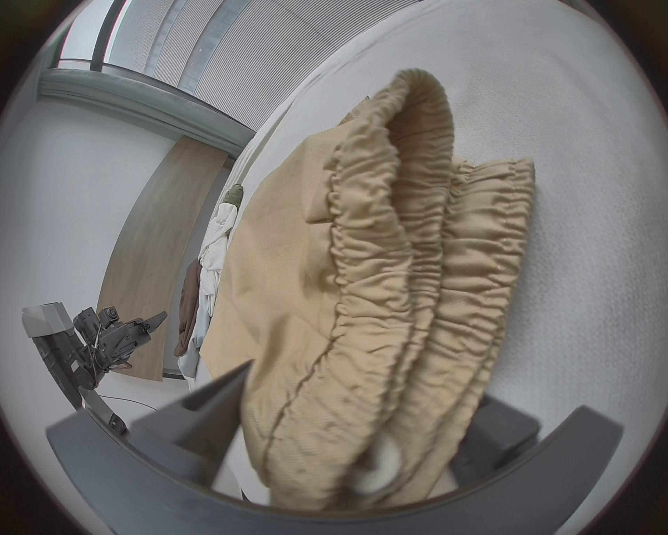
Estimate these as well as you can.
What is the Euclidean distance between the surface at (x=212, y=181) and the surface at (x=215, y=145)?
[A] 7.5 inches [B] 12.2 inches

[B]

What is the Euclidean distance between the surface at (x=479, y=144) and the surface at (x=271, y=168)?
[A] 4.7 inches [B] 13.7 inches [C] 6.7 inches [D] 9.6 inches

[B]

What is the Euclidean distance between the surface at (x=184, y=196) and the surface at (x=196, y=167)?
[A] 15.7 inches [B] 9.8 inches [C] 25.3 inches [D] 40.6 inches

[B]

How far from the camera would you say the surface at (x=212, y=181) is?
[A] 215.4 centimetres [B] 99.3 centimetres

[B]

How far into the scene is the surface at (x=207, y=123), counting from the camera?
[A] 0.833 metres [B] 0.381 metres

[A]

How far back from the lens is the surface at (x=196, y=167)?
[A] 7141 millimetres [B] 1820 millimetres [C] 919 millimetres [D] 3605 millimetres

[C]

